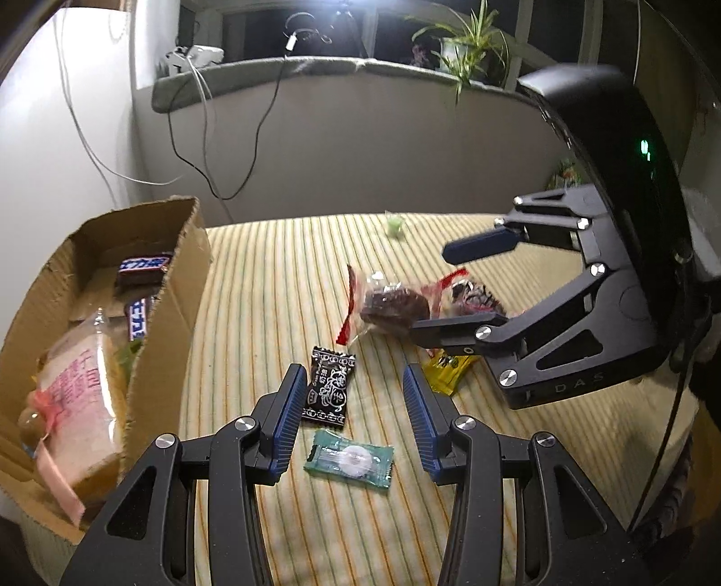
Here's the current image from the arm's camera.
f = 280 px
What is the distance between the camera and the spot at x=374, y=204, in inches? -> 26.3 in
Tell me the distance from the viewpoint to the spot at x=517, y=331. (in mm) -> 100 mm
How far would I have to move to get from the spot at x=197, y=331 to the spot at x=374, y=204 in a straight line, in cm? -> 57.5 cm
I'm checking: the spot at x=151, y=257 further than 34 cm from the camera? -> Nope
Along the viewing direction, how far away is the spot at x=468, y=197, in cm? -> 72.0 cm
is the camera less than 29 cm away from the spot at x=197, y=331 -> Yep
